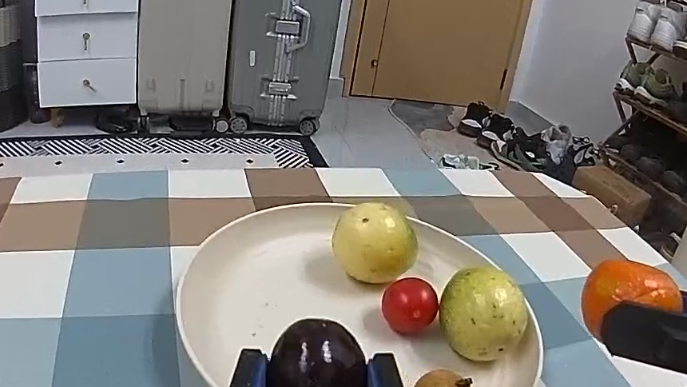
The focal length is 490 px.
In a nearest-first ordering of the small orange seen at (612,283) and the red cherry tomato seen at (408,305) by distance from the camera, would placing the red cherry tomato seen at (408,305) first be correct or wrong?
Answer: Wrong
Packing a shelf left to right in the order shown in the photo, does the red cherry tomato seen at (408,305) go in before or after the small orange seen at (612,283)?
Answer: Before
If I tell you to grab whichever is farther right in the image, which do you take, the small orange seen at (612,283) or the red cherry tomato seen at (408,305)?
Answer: The small orange
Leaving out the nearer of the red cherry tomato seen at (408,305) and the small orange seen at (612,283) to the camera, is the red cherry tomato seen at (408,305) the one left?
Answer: Yes
